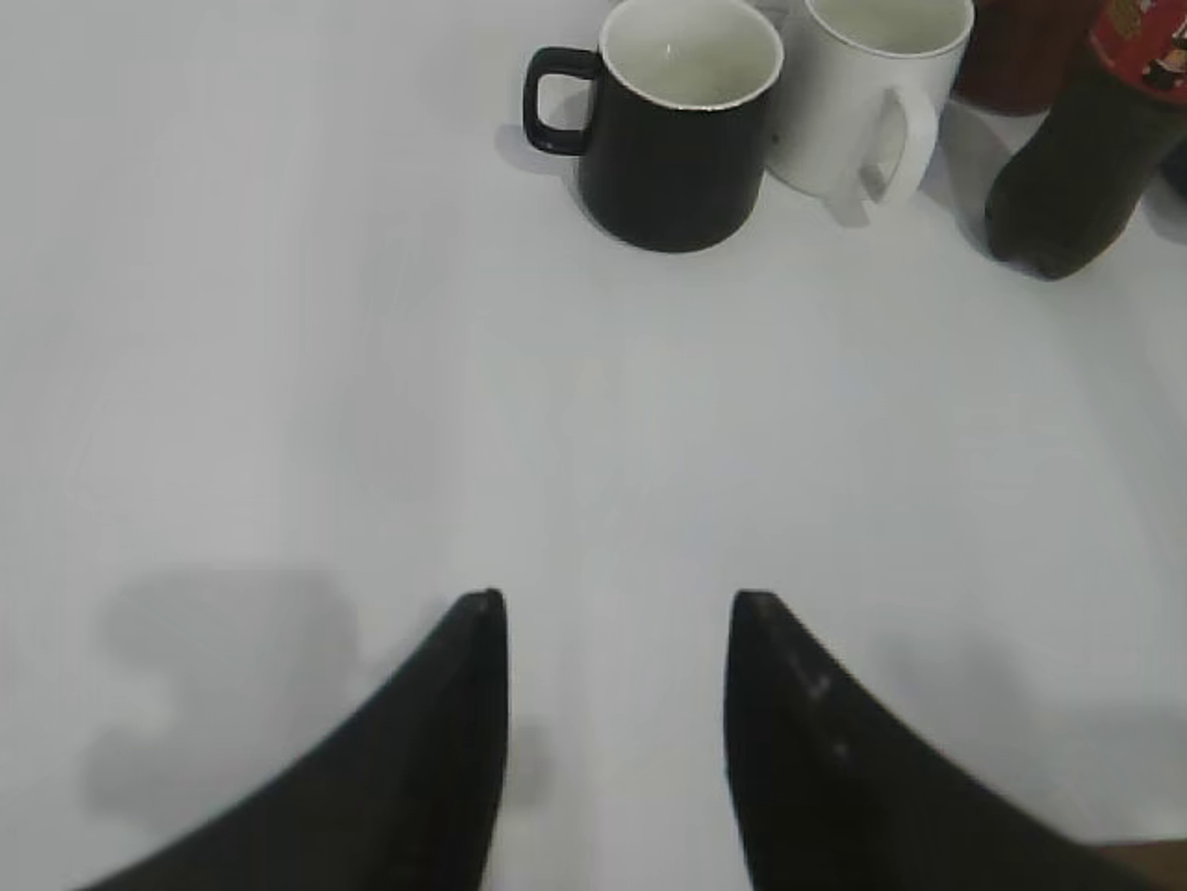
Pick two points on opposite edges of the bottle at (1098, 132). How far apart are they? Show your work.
Physical span ≈ 4.8 cm
Endpoints: (1055, 106), (1156, 169)
Span in the image = √((1156 - 1055)² + (169 - 106)²) = 119 px
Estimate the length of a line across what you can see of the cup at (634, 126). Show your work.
Physical span ≈ 11.5 cm
Endpoints: (523, 126), (766, 126)
Span in the image = 766 - 523 = 243 px
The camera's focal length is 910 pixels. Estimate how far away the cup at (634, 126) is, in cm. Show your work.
Distance from the camera = focal length × physical span / span in the image = 910 × 11.5 / 243 = 43.1 cm
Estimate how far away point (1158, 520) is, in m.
0.380
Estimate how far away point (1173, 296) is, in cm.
44.7
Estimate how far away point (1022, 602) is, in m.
0.357
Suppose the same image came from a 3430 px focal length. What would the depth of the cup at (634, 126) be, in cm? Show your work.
Distance from the camera = focal length × physical span / span in the image = 3430 × 11.5 / 243 = 162.3 cm
